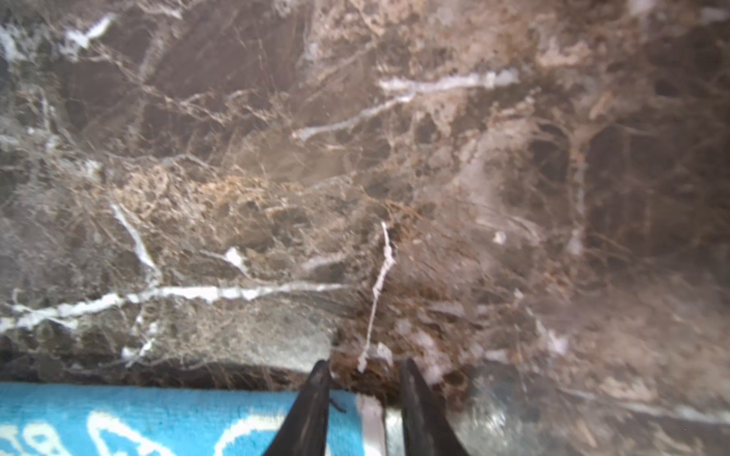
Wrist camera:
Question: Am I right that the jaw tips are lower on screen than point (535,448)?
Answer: No.

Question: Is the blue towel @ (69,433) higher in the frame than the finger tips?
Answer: No.

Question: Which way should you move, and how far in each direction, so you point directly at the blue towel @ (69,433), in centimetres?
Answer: Roughly 12.2 centimetres left and 3.2 centimetres down.

